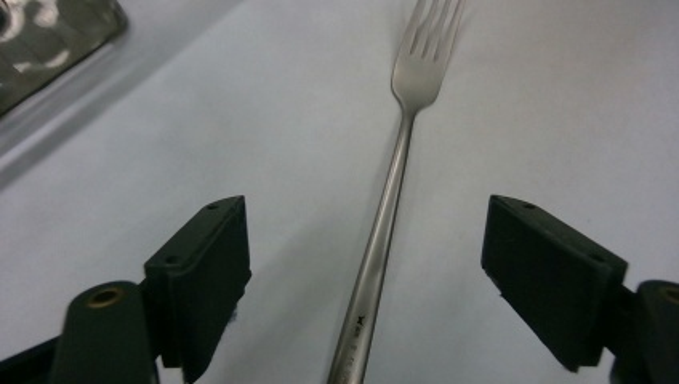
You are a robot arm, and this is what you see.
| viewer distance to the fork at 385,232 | 14.5cm |
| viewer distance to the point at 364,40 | 16.6cm |
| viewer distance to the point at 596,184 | 16.0cm |
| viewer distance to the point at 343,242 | 14.3cm |
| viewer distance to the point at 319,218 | 14.5cm |
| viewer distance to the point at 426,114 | 16.1cm |
